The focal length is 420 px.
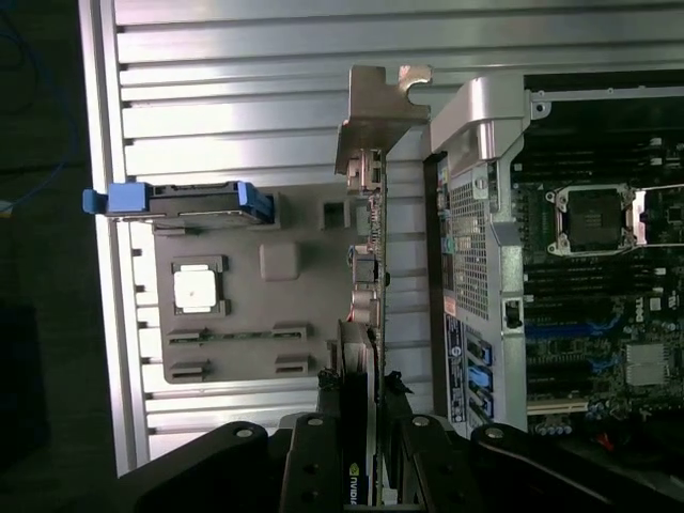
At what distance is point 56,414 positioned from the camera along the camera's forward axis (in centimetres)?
127.2

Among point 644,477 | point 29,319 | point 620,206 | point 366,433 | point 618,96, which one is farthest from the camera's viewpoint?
point 29,319

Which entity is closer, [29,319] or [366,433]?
[366,433]

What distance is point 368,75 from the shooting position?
0.393 feet

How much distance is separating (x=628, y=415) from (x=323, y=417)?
49.1 centimetres

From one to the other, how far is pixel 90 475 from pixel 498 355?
1439 millimetres

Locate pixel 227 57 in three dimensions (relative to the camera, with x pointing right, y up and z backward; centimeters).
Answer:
(-12.4, 22.3, -45.6)

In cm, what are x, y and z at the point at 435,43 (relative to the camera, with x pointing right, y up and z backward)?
(10.4, 24.0, -45.9)

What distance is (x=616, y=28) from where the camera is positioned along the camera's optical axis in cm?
46.7

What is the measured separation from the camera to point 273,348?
456mm

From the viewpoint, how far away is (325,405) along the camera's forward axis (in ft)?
0.408

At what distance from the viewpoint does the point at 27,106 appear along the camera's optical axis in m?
1.254

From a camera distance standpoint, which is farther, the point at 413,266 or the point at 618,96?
the point at 413,266

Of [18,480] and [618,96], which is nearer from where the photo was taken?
[618,96]

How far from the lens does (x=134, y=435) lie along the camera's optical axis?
18.59 inches

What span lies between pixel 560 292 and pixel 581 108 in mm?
203

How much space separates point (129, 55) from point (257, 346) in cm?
34.8

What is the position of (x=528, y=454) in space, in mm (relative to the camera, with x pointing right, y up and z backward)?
(41, -42, -91)

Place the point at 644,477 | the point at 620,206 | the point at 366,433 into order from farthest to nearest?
the point at 620,206 > the point at 644,477 > the point at 366,433

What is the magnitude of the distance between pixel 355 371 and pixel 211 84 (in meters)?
0.417

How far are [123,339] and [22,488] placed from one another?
1.254 meters

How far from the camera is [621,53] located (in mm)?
467

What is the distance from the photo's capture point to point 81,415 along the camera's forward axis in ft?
4.174
